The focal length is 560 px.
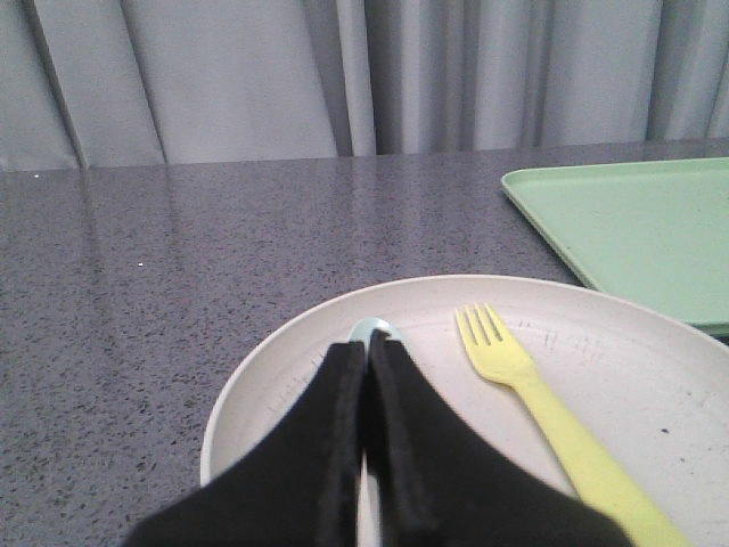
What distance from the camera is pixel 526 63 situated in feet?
2.022

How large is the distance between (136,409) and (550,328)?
194 mm

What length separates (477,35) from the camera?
0.602 metres

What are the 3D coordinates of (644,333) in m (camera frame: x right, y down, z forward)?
(0.123, 0.038, 0.249)

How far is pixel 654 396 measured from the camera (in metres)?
0.231

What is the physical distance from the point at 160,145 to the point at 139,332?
38.2 centimetres

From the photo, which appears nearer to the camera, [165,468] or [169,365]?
[165,468]

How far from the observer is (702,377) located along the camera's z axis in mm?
225

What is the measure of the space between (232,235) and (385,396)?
0.355 m

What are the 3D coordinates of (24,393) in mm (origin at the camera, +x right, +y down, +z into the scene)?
(-156, 67, 258)

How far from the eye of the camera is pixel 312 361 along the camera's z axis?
0.251 meters

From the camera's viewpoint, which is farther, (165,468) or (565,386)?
(565,386)

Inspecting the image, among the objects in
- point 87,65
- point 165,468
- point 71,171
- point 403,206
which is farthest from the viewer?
point 71,171

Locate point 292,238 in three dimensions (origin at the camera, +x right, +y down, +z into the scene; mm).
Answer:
(-55, -7, 417)

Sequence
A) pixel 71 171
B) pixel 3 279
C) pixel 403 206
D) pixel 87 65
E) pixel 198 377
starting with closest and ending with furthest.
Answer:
pixel 198 377 → pixel 3 279 → pixel 403 206 → pixel 87 65 → pixel 71 171

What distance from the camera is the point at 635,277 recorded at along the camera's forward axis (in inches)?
13.06

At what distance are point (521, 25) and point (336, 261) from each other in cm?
37.2

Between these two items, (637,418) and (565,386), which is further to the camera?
(565,386)

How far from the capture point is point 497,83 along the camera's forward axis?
612mm

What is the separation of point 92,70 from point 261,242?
1.060 ft

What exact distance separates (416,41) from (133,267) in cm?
37.2

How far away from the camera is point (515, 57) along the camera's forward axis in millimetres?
603

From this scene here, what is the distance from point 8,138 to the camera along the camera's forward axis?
61.1 centimetres
